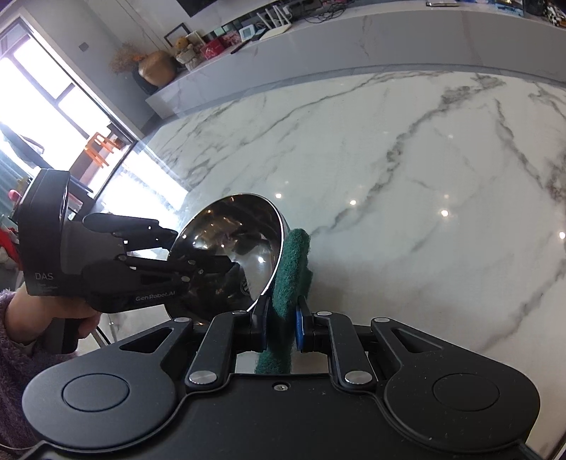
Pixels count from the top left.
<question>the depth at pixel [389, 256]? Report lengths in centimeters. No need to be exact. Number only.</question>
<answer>22</answer>
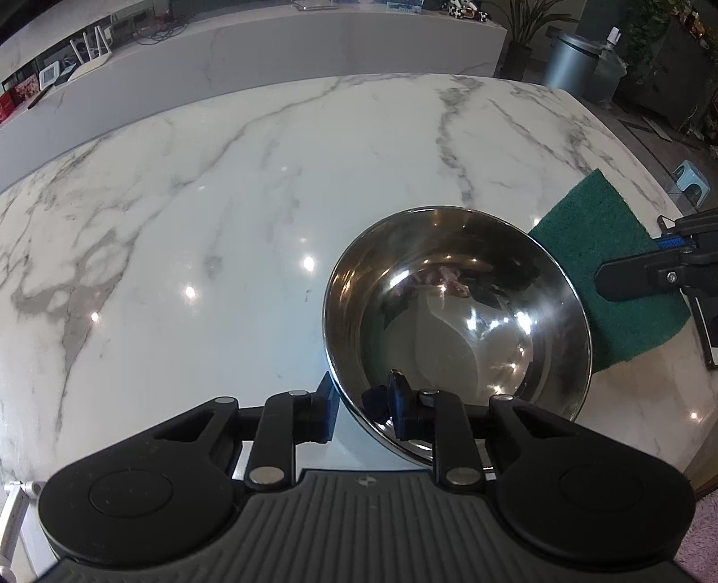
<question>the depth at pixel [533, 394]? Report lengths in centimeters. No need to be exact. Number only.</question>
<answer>15</answer>
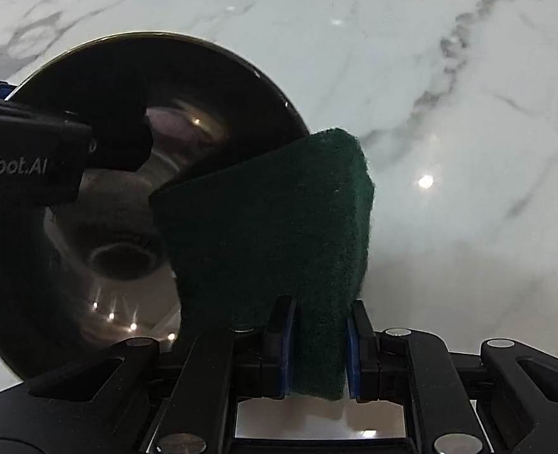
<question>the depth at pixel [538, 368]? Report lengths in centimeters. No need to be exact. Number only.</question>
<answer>8</answer>
